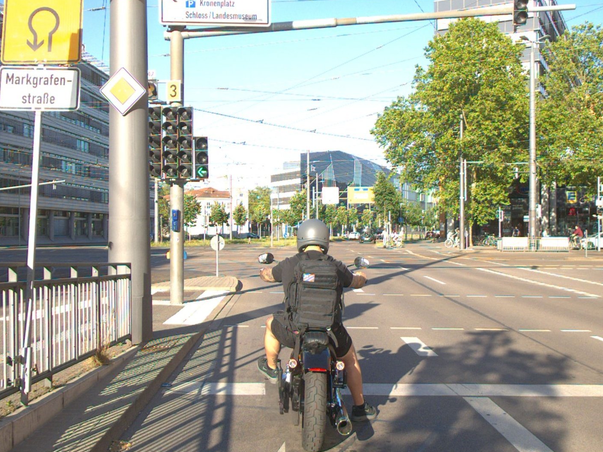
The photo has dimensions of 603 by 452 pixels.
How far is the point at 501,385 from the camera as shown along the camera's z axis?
6.94m

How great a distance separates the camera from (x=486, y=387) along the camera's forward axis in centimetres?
688

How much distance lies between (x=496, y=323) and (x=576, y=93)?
57680 millimetres

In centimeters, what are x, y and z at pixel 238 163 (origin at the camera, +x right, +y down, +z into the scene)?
(-401, -377, 4403)

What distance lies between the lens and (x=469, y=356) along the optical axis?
8.71 meters

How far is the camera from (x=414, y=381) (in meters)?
7.22

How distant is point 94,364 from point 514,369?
14.9 ft

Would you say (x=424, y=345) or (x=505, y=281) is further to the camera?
(x=505, y=281)

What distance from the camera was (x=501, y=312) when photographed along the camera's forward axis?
13.6 m

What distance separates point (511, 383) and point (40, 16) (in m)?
5.46

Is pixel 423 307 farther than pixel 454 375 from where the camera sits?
Yes

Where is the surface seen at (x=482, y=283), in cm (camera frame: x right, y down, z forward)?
(534, 162, 2034)

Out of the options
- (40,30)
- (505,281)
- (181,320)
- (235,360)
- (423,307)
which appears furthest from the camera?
(505,281)

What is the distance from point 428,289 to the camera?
60.4ft

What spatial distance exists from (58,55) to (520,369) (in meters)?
5.70

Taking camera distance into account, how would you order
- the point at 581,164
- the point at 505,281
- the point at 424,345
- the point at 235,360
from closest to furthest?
the point at 235,360, the point at 424,345, the point at 505,281, the point at 581,164

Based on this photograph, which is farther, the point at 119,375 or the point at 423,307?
the point at 423,307

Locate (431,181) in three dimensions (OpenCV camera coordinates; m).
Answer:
(12.09, -3.92, 64.17)

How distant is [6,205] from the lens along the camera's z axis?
77651 millimetres

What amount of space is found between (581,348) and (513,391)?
3217 millimetres

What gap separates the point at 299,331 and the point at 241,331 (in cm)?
538

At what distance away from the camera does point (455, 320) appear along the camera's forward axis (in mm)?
11969

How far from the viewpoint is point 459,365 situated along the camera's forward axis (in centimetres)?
798
